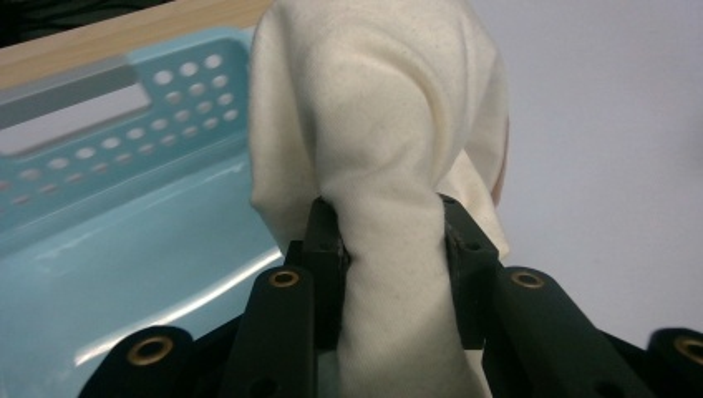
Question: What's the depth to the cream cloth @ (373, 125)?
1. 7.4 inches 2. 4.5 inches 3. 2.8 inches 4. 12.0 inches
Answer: 3

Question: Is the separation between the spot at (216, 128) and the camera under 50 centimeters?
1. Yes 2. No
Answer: 1

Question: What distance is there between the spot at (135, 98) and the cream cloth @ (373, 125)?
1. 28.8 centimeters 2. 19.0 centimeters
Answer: 1

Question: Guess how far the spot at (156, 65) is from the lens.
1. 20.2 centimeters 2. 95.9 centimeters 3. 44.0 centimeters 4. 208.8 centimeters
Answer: 1

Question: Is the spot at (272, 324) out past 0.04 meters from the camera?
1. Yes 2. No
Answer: 1

